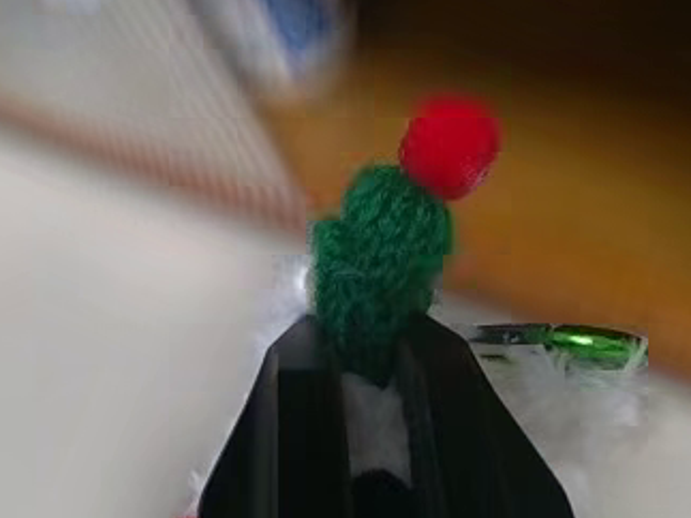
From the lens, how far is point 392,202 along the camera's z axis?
0.10m

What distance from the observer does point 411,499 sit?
3.06 inches

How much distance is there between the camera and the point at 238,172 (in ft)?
0.95

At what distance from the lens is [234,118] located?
26.9 cm

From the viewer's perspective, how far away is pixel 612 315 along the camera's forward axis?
0.743 ft

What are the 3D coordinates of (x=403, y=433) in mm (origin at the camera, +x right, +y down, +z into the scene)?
(6, 18, 84)

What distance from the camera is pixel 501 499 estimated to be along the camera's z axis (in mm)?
75

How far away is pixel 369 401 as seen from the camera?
0.09 metres

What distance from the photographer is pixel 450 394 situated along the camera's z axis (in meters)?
0.09

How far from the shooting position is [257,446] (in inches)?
3.14

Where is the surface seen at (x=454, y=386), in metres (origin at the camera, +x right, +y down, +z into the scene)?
(0.011, 0.013, 0.086)

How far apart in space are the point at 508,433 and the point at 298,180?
203 millimetres

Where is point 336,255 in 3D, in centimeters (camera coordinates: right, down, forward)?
(-0.1, 0.0, 9.8)
